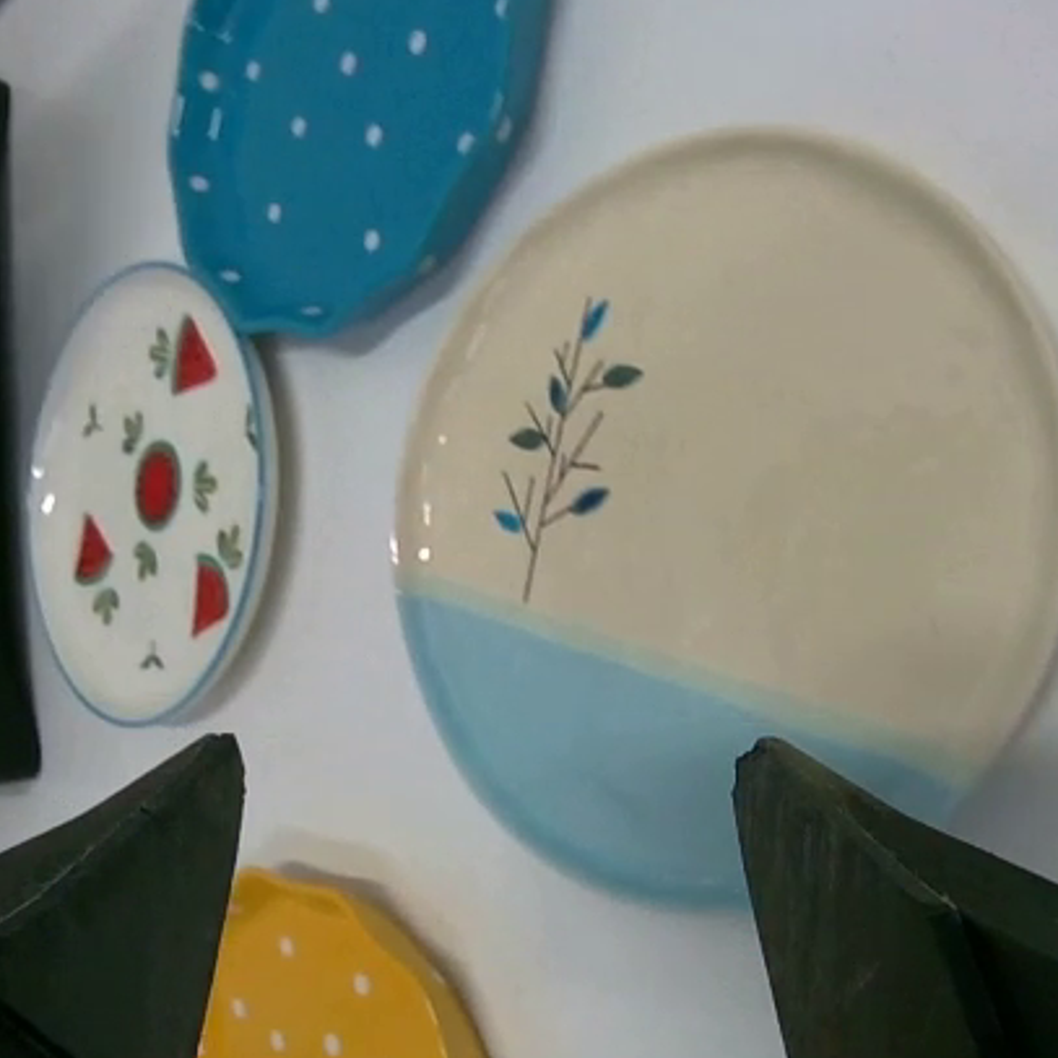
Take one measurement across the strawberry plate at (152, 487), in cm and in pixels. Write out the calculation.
Physical size ≈ 20.2 cm
Edge pixels: (150, 266), (150, 721)
Size in the image = 721 - 266 = 455 px
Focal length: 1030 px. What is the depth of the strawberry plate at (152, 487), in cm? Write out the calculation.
Distance = focal length * physical size / size in the image = 1030 * 20.2 / 455 = 45.7 cm
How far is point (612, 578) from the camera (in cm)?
29.6
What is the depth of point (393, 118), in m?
0.357
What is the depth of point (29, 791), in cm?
56.9
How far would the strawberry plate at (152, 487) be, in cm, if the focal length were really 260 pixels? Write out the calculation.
Distance = focal length * physical size / size in the image = 260 * 20.2 / 455 = 11.5 cm
